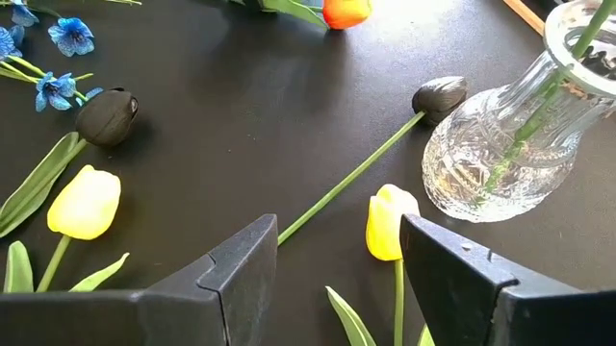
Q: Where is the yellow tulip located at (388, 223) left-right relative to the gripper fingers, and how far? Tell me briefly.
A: That's 0.036 m to the right.
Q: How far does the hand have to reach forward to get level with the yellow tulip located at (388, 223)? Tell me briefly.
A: The yellow tulip located at (388, 223): 0.074 m.
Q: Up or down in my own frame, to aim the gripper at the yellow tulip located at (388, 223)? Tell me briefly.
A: Go down.
